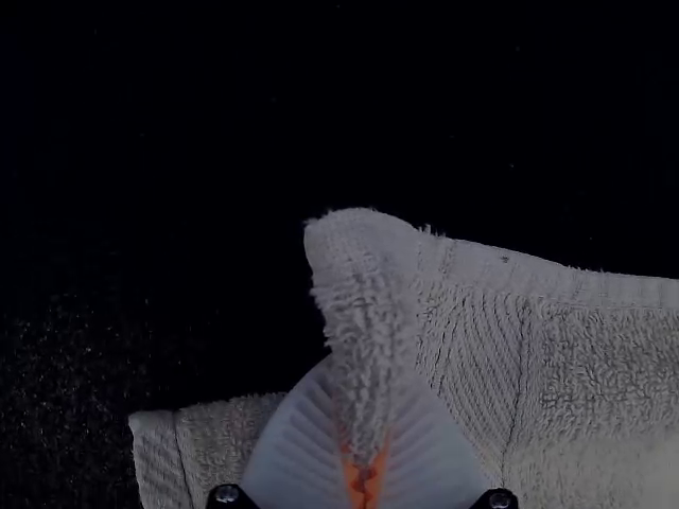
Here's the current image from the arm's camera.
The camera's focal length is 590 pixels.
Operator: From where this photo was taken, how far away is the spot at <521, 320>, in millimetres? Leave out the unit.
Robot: 150
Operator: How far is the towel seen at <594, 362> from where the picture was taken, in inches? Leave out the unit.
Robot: 5.9
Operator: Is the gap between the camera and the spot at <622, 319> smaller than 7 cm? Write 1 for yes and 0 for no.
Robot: 0
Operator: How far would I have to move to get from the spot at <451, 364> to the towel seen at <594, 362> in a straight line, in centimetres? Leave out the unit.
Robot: 4.2
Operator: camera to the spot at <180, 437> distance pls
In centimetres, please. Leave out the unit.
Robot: 13.5
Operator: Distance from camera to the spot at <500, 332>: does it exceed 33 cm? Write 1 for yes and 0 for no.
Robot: 0
